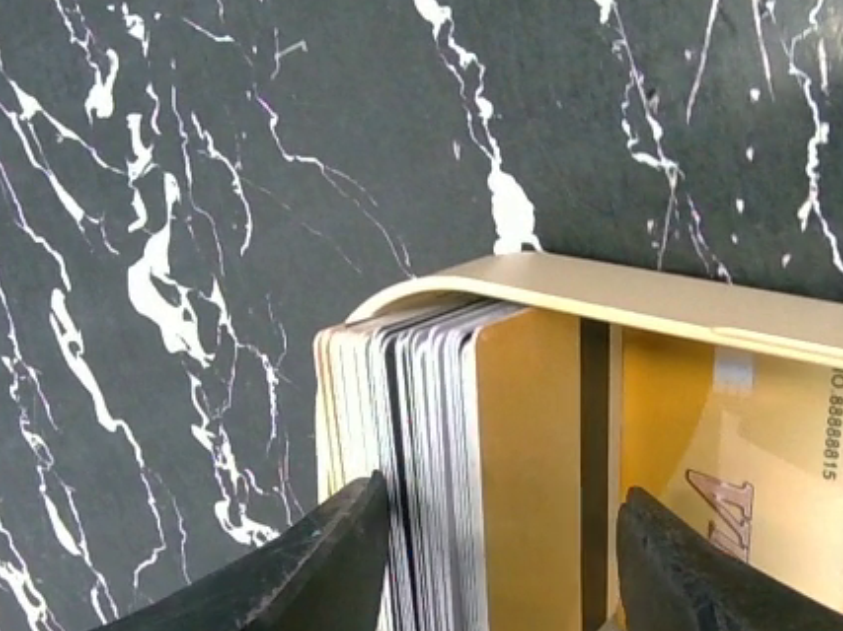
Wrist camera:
1. fingertips to the gold credit card at <745, 440>, forward component along the gripper's axis only? Reply in plain English.
1.7 cm more.
2. gripper has to go right for the gold credit card at <745, 440>? Yes or no?
yes
